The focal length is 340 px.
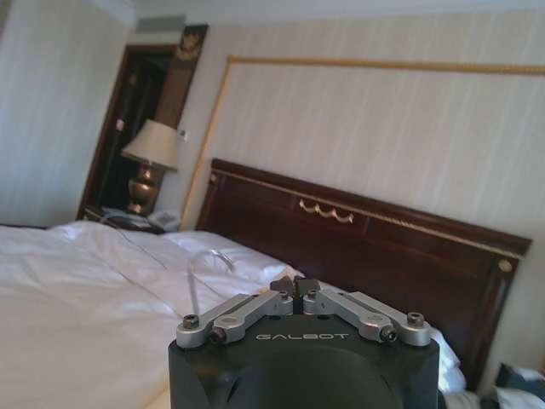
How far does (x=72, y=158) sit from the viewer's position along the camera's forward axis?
3.368m

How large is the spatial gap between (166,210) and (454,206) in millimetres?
2118

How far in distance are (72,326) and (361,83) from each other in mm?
1901

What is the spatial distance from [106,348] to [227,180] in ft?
5.711

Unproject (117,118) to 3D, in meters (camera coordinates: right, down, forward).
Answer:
(-1.651, -0.957, 3.501)

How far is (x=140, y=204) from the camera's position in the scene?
2.612 meters

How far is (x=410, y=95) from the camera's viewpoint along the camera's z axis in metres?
1.859

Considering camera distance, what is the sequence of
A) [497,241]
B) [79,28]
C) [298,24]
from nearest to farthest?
[497,241]
[298,24]
[79,28]

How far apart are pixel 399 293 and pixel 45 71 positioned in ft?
11.265

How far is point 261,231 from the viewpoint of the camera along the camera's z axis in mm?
2200

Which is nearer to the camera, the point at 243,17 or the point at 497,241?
the point at 497,241

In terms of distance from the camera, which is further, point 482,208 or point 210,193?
point 210,193

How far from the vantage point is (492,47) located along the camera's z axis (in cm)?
167.9

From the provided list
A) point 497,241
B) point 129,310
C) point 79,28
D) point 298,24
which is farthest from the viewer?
point 79,28

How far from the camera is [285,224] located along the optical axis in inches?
82.92

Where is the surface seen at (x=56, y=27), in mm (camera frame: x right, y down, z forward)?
(-1952, -1627, 2980)

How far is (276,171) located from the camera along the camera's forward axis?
2257 mm

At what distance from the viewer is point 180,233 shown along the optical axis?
2055mm

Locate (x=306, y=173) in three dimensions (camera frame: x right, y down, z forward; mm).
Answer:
(206, -227, 2132)

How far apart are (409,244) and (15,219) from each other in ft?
11.183

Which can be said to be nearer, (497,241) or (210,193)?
(497,241)

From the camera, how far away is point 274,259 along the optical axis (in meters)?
2.065

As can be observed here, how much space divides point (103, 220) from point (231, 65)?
1.502m
